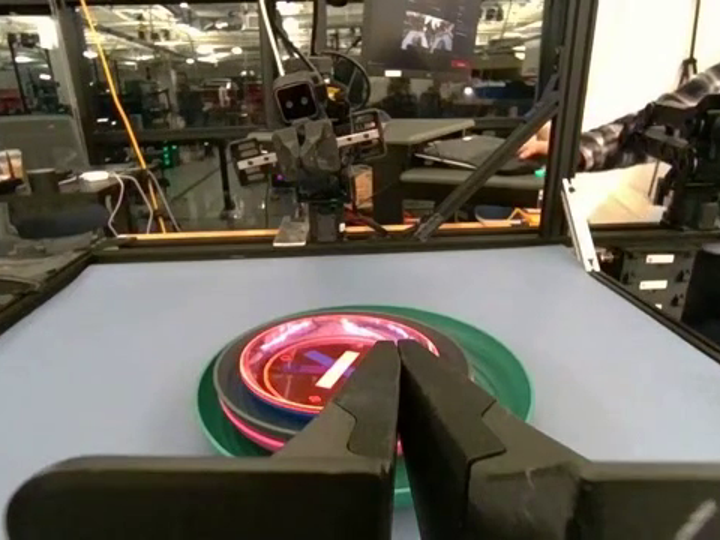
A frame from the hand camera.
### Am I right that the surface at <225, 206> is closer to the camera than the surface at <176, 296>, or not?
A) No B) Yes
A

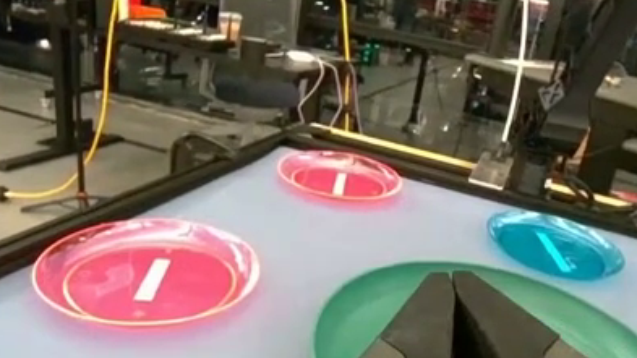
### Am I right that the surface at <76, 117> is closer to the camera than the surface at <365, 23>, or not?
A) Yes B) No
A

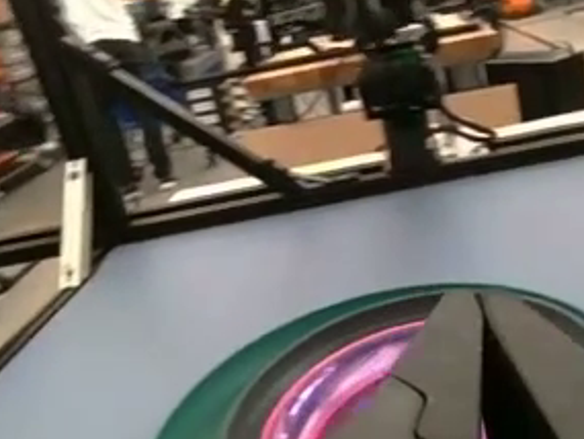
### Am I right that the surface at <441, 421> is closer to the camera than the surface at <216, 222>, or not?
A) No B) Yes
B

